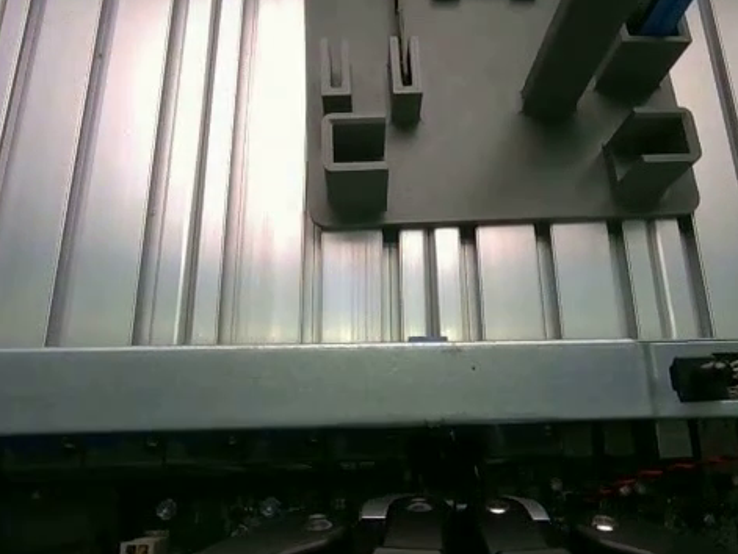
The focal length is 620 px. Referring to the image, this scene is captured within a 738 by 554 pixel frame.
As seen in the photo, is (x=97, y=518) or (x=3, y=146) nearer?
(x=97, y=518)

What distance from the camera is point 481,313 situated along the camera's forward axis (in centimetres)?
30.6

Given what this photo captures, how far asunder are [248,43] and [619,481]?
303 millimetres

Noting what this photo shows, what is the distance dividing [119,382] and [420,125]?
0.248 metres

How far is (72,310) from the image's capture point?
1.002 ft

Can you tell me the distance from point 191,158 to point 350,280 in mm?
109

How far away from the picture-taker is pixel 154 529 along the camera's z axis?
0.256 metres

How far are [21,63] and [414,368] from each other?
33.3cm

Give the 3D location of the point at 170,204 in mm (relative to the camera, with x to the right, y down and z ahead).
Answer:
(-103, -38, 326)

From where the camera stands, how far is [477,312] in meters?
0.310

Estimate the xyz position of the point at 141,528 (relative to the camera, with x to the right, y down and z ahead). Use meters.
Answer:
(-0.092, 0.102, 0.256)

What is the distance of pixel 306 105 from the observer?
345 mm

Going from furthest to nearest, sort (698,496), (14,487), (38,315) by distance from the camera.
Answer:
(38,315) → (698,496) → (14,487)

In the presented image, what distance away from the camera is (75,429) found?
0.122 meters

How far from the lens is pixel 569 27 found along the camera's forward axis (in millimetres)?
271

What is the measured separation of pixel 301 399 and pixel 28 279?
24.2 centimetres

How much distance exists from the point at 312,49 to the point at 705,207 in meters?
0.238

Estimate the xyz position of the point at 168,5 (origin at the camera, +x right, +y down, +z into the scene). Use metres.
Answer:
(-0.118, -0.161, 0.369)

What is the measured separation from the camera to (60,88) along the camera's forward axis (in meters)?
0.346

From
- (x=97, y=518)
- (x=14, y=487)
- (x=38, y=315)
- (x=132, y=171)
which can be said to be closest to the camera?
(x=14, y=487)

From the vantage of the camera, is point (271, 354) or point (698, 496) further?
point (698, 496)

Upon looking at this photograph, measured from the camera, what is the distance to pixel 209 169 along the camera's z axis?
0.334 metres

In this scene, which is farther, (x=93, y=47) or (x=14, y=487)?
(x=93, y=47)
